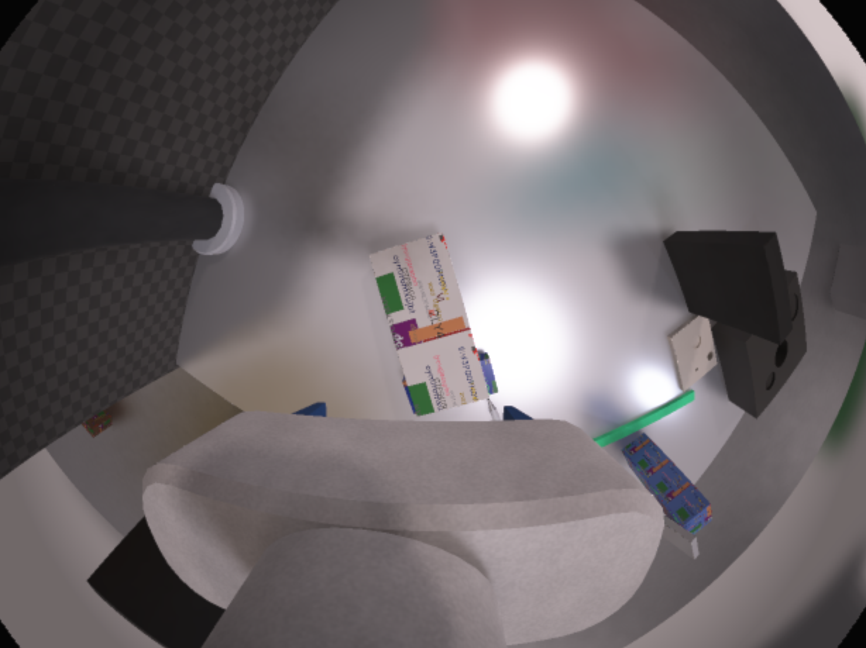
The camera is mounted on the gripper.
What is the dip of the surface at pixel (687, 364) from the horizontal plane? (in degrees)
0

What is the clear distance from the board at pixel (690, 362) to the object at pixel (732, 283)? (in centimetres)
1

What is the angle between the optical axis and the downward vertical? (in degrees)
13

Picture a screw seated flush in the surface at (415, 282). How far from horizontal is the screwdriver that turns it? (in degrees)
81

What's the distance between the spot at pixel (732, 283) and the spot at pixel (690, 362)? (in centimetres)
16

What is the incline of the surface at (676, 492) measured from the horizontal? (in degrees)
90

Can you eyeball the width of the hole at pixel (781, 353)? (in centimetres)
4

